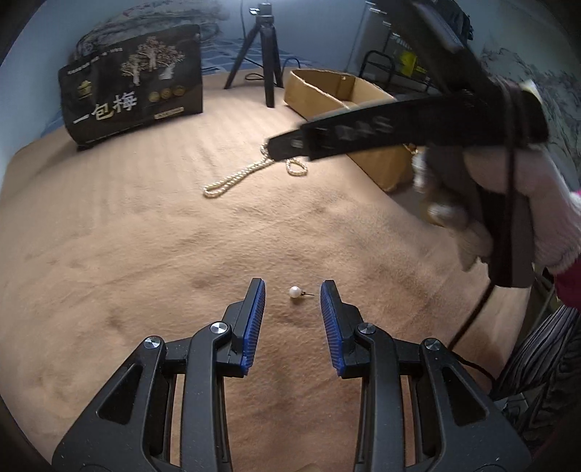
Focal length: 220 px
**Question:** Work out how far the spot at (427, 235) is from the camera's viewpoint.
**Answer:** Somewhere near 21.7 centimetres.

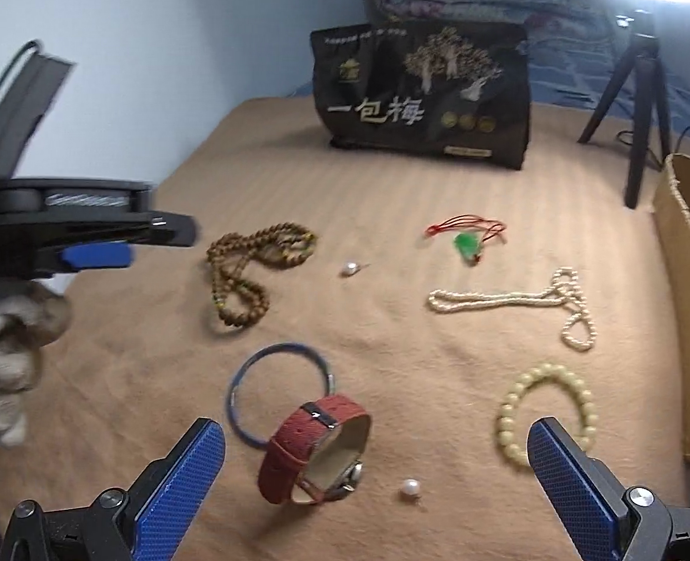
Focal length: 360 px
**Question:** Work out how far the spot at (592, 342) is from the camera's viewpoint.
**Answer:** Somewhere near 18.1 centimetres.

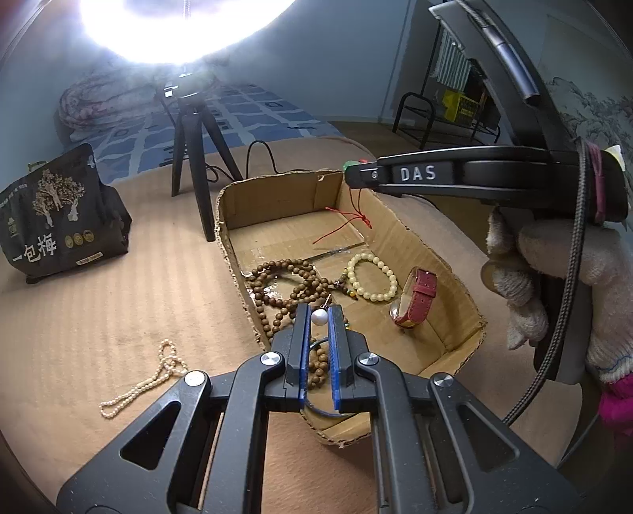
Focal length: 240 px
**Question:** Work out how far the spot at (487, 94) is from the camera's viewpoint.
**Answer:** Somewhere near 141.5 centimetres.

